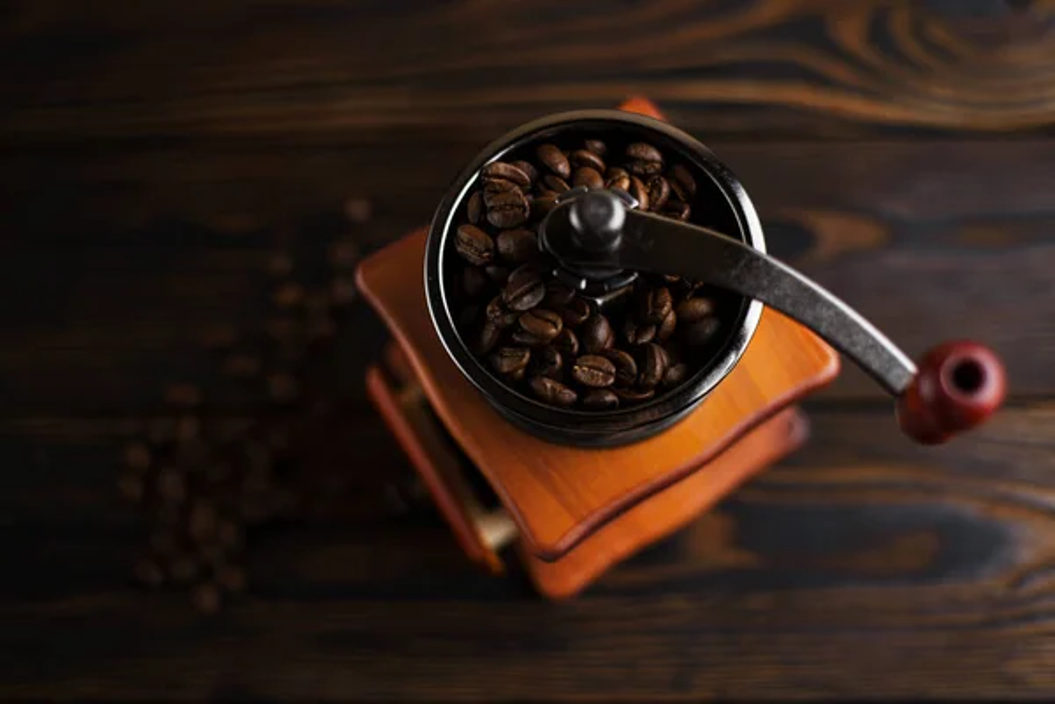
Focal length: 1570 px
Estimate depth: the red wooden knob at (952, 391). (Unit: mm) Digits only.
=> 389
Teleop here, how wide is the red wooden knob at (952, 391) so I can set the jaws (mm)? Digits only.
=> 30
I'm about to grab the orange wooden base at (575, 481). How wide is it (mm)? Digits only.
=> 130
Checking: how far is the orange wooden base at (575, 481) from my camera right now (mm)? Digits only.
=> 486
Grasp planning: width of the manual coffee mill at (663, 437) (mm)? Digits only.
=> 133
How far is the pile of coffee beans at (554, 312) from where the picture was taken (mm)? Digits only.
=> 446
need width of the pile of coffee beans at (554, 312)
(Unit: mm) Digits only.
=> 78
